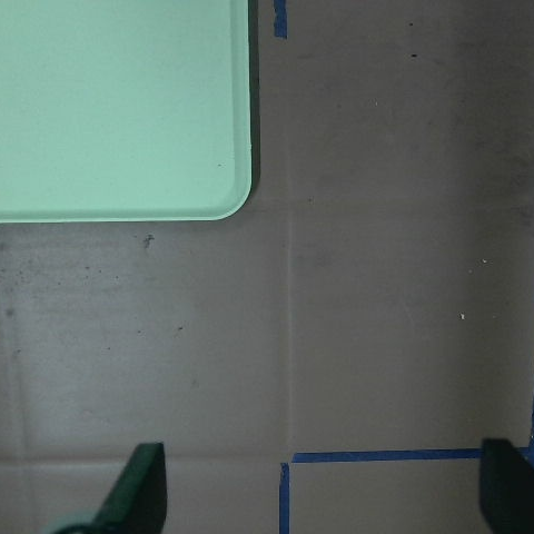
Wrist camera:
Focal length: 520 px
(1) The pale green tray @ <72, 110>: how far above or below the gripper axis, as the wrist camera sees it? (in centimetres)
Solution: up by 15.8
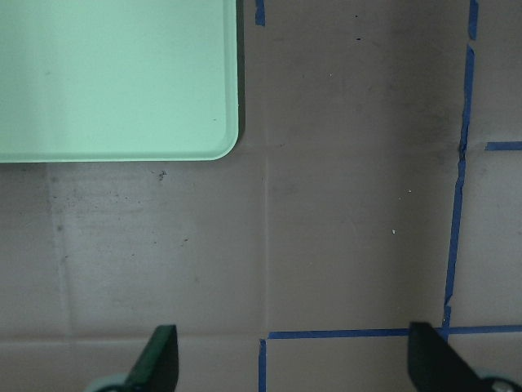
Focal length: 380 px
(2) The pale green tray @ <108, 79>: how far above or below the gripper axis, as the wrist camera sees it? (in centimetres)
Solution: up by 15.9
